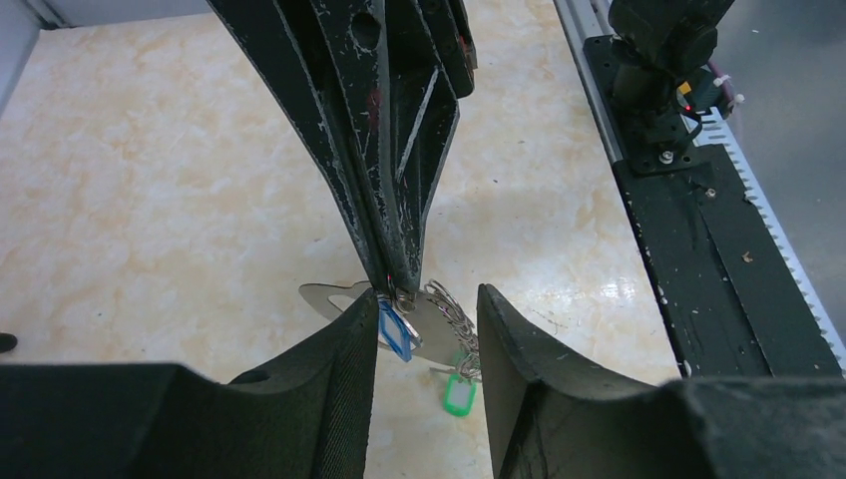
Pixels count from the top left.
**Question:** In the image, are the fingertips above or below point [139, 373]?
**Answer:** The fingertips appear above point [139, 373] in the image.

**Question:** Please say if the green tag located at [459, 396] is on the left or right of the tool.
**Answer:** Should be right.

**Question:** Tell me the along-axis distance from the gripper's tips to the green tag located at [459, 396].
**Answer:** It's 4.7 centimetres.

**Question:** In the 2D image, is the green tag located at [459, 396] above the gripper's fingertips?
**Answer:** No.

